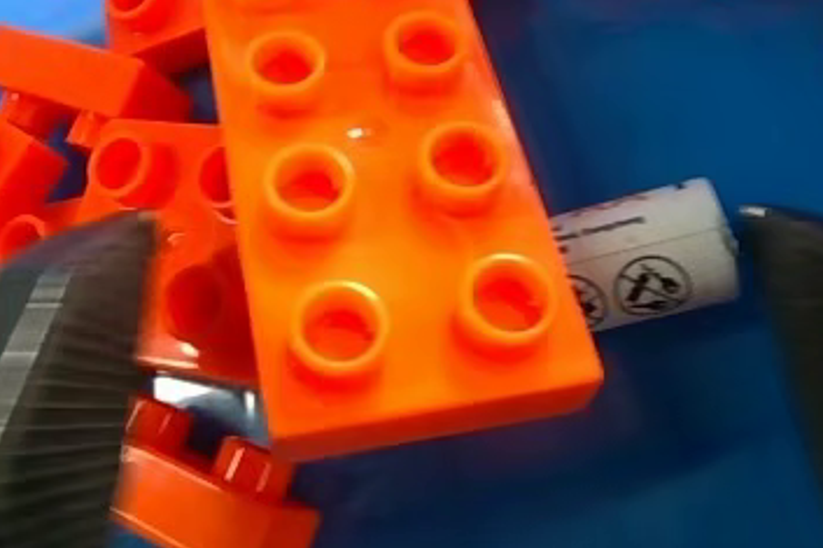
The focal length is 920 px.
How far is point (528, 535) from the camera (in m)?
0.10
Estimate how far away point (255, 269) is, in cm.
8.6
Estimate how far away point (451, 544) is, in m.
0.11
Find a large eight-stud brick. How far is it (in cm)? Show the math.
Pixel: (383, 187)
Edges: (234, 205), (526, 158)
Size in pixels = √((526 − 234)² + (205 − 158)²) = 296 px
Real size ≈ 2.9 cm
Depth = focal length × real size ÷ size in pixels = 920 × 2.9 ÷ 296 = 9.0 cm
